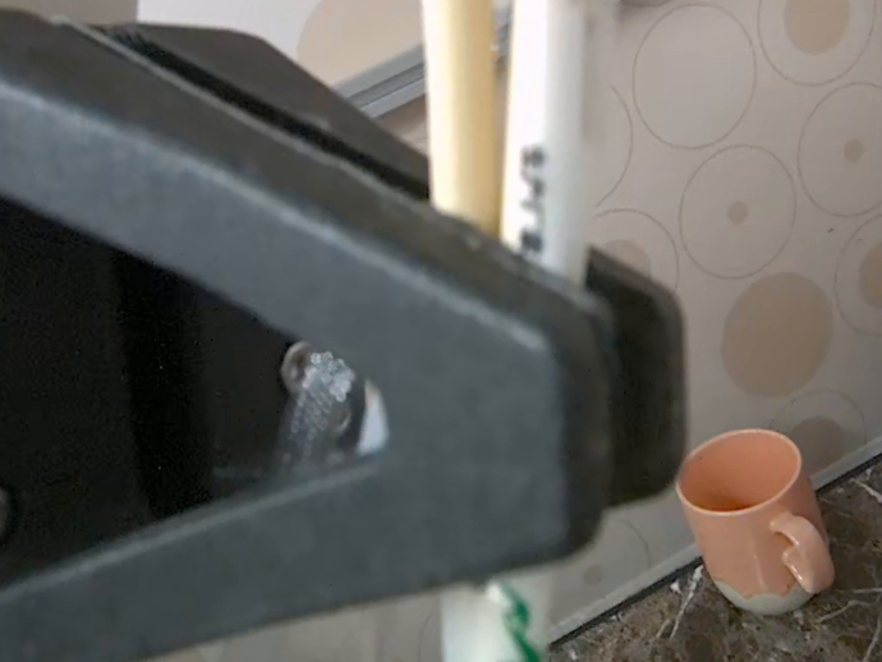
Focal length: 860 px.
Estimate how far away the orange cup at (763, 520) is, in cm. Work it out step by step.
Real size ≈ 8.4 cm
Edges: (697, 543), (816, 502)
Apparent size = sqrt((816 - 697)^2 + (543 - 502)^2) = 126 px
Depth = focal length * real size / apparent size = 860 * 8.4 / 126 = 57.3 cm
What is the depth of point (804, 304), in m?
0.736
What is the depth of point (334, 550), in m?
0.066
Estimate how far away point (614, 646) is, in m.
0.647
